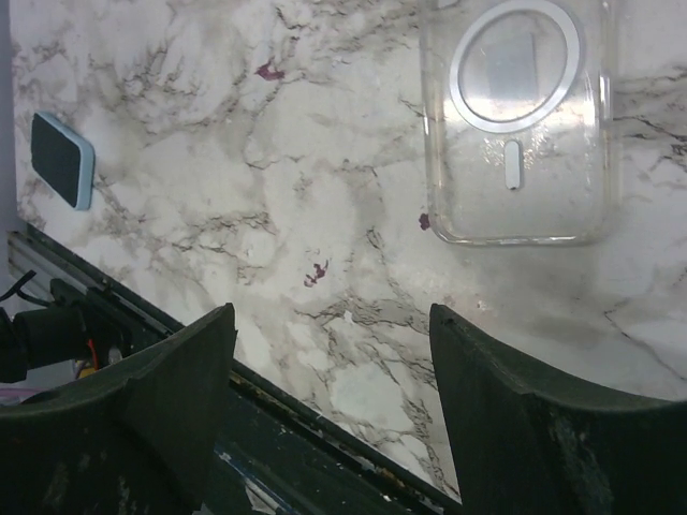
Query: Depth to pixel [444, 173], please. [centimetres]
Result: about 20.4 centimetres
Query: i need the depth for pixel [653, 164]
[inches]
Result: about 6.1 inches
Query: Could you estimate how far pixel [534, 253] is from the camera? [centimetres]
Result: about 18.3 centimetres
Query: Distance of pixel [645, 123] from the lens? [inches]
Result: about 6.1 inches
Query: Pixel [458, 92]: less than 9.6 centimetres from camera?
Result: no
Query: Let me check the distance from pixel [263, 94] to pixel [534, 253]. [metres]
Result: about 0.195 metres
